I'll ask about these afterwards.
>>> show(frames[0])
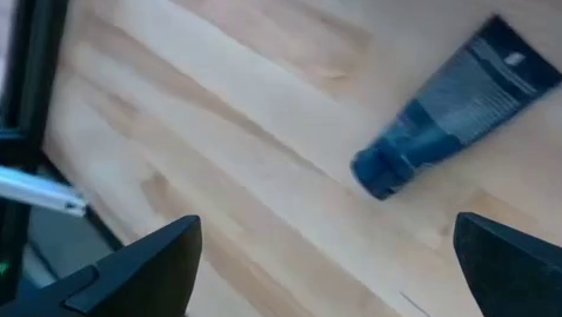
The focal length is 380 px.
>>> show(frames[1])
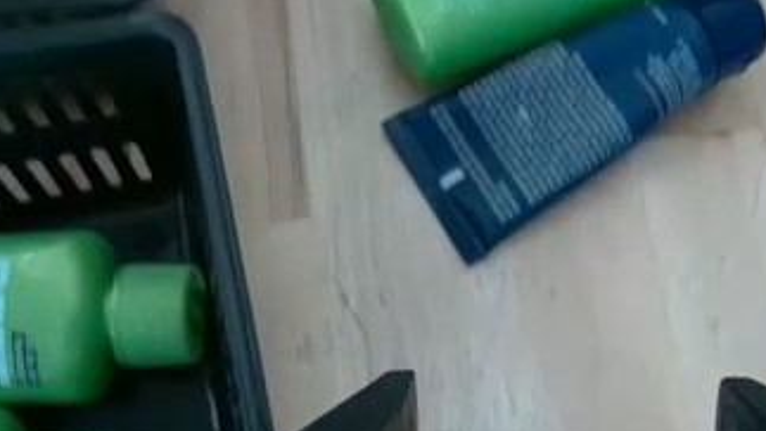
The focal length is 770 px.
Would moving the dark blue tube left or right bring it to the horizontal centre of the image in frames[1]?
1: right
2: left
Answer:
2: left
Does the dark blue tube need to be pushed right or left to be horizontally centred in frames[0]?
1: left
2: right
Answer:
1: left
